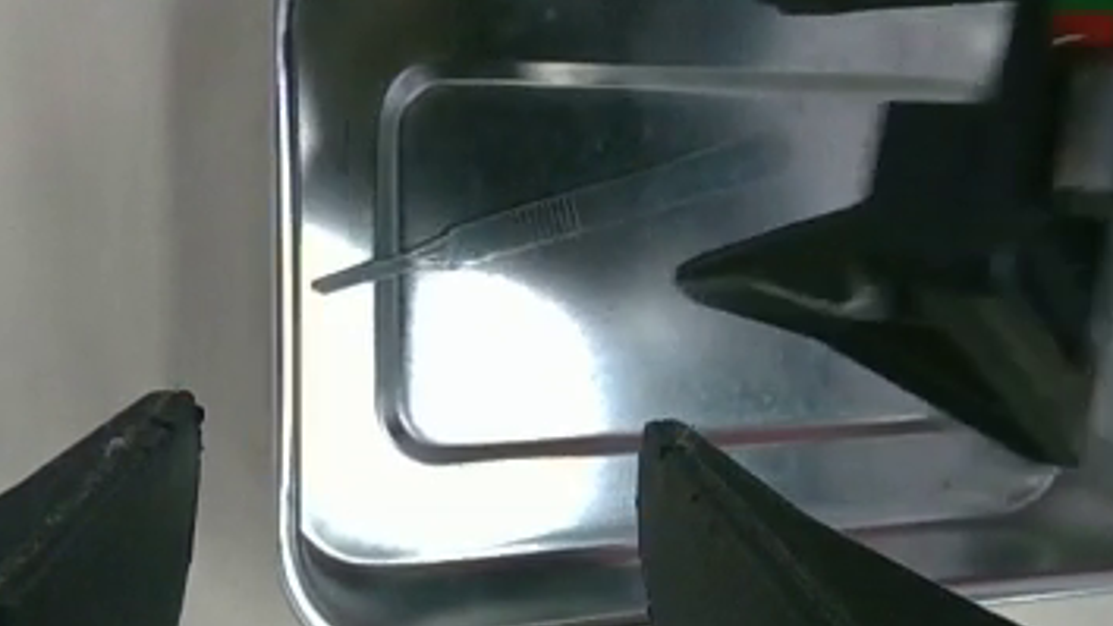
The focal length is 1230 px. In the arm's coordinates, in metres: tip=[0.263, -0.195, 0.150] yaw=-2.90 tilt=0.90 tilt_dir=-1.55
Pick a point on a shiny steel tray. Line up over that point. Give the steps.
Shiny steel tray: pixel (495, 45)
Going straight down, the gripper lands at: (259, 359)
Gap right in the picture ≈ 0.053 m
Gap up in the picture ≈ 0.074 m
Picture right, in the arm's axes = (cos(yaw), sin(yaw)) = (cos(-2.90), sin(-2.90)) = (-0.971, -0.239)
Picture up, in the arm's axes = (-sin(yaw), cos(yaw)) = (0.239, -0.971)
Move = gap right × picture right + gap up × picture up = 0.053 × (-0.971, -0.239) + 0.074 × (0.239, -0.971) = (-0.034, -0.085) m
Target = tip + move = (0.263, -0.195) + (-0.034, -0.085) = (0.229, -0.280) m
Length of the move = √((-0.034)² + (-0.085)²) = 0.092 m
Lined up already (within 0.02 m)? 0.092 ≥ 0.02, so no
